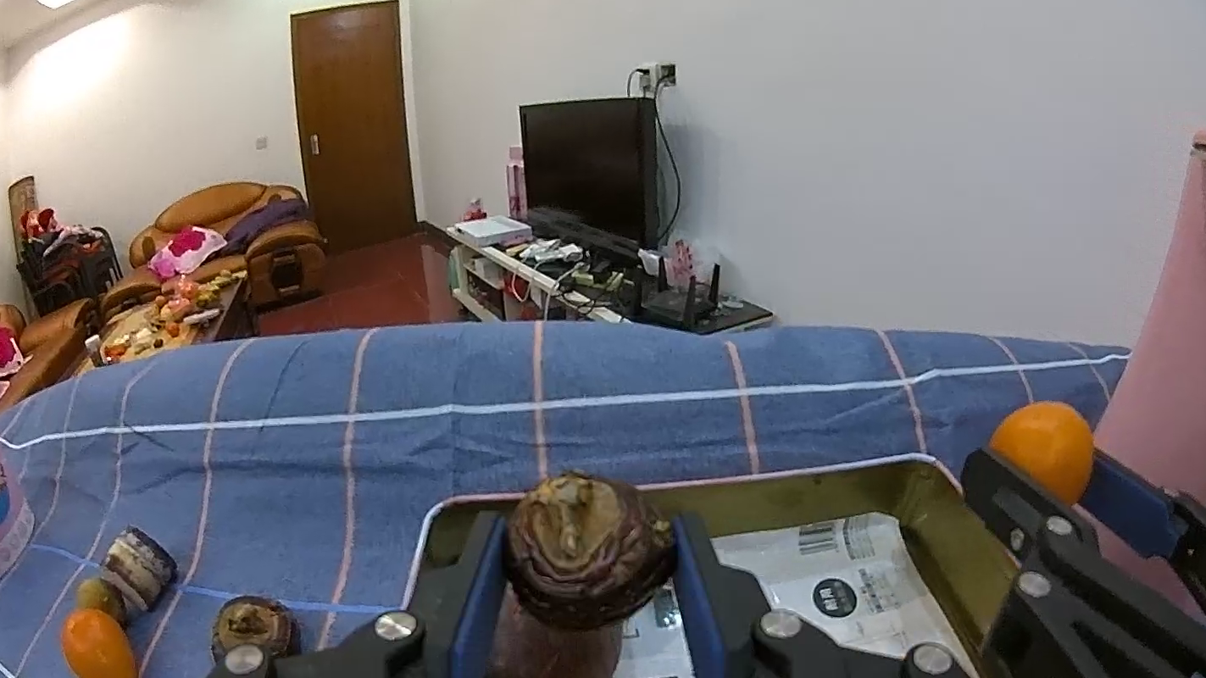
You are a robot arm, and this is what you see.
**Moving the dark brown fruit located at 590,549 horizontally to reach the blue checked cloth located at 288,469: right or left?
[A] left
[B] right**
A

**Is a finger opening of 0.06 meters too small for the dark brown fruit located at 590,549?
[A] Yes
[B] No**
B

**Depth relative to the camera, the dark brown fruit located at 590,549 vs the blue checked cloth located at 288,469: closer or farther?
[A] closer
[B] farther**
A

